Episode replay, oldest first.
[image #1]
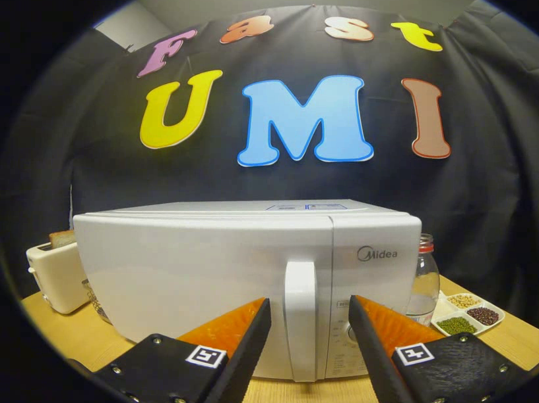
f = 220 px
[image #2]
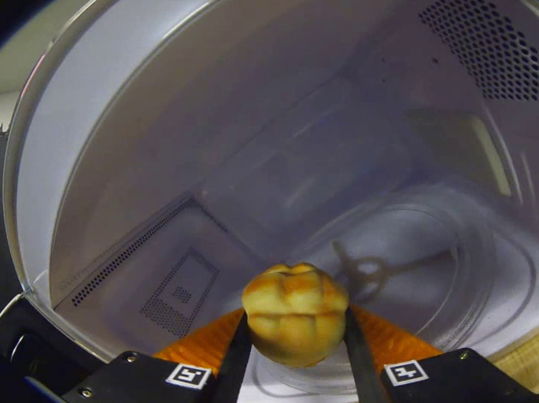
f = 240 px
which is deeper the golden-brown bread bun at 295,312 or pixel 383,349 golden-brown bread bun at 295,312
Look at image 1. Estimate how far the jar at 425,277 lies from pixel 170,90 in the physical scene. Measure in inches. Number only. 33.8
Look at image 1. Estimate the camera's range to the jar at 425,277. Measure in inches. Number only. 6.3
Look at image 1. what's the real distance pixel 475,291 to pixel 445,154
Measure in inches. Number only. 21.0
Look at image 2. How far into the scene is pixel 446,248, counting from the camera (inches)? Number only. 4.8
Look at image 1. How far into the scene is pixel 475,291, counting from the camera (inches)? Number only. 15.6
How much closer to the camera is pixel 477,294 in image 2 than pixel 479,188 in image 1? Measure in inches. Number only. 12.4
